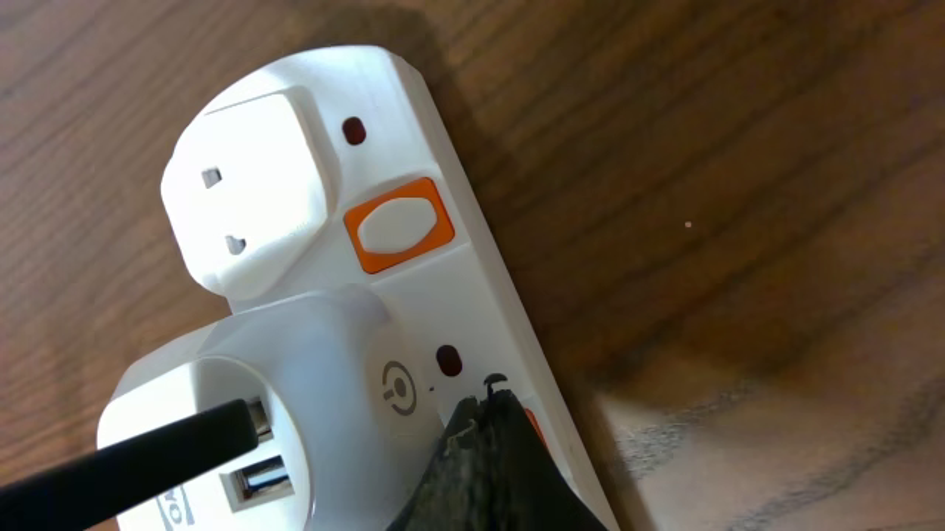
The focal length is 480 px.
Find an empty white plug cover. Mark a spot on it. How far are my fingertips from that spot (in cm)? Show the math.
Where the fingertips would meet: at (467, 439), depth ≈ 9.5 cm
Empty white plug cover: at (253, 183), depth ≈ 11.2 cm
Ahead = object depth - fingertip depth = 11.2 - 9.5 = 1.7 cm
Right of the fingertips ≈ -5.0 cm
Down from the fingertips ≈ -5.4 cm
Total distance = √(ahead² + right² + down²) = √(1.7² + (-5.0)² + (-5.4)²) = 7.6 cm
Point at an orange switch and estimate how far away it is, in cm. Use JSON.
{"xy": [396, 227], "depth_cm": 10.5}
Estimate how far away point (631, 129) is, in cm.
10.8
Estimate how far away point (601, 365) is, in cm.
11.4
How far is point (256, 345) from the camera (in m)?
0.079
